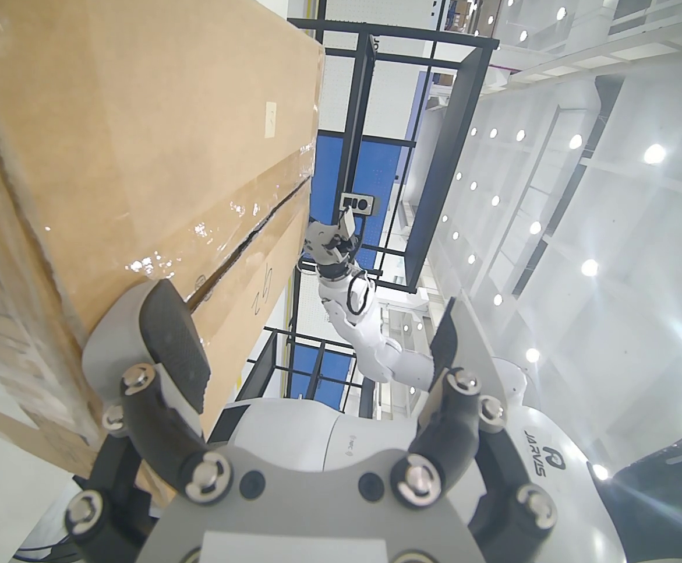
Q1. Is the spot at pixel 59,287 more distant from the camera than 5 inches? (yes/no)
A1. no

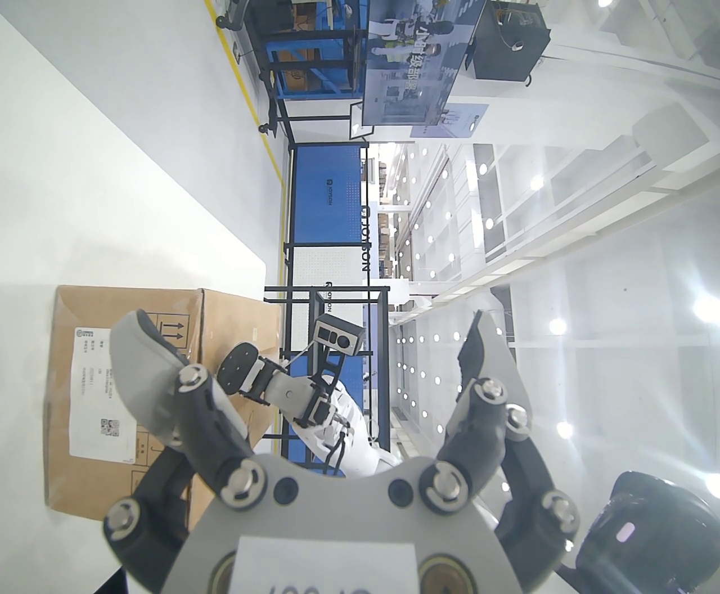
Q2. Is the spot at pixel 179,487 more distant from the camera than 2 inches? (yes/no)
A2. yes

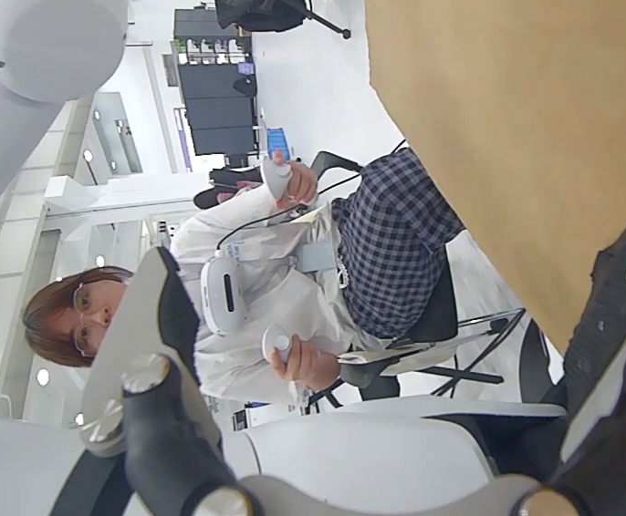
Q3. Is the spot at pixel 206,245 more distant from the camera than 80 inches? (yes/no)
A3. no

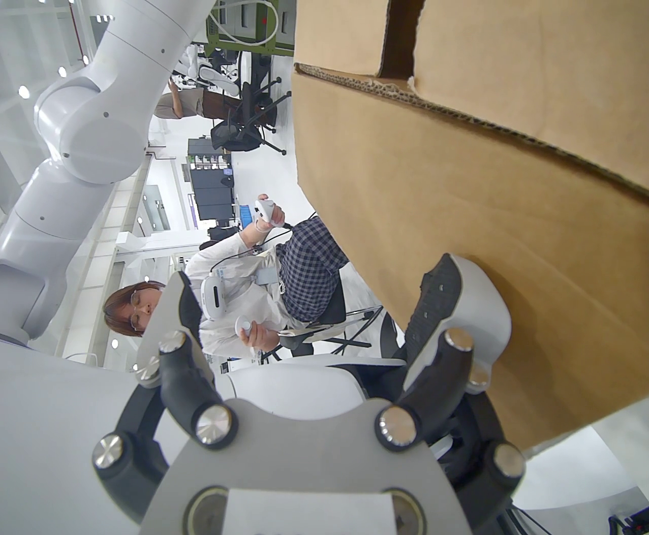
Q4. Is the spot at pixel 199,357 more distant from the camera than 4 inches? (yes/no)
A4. no

